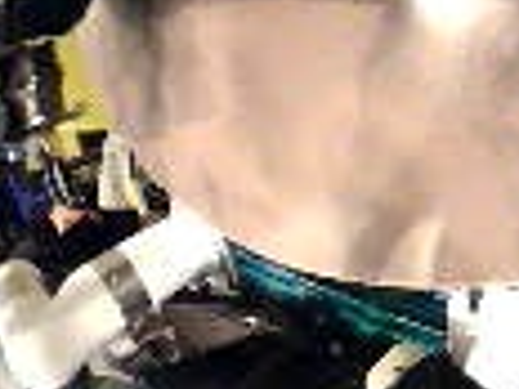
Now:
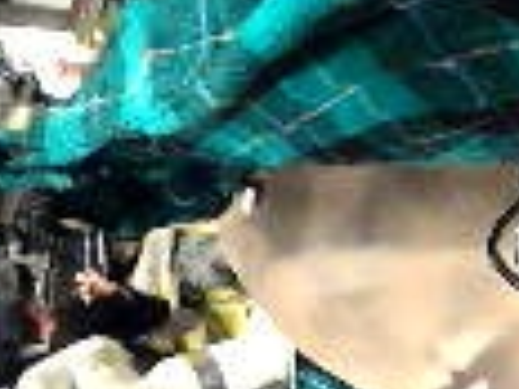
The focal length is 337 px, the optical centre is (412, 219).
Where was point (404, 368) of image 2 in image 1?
[312, 218]
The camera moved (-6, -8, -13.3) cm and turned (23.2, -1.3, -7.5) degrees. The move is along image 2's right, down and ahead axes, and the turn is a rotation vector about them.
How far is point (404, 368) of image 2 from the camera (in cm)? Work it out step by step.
Same point in image 1: (312, 218)
Lens distortion: too large to triangulate
Depth by eye ≈ 34.2 cm
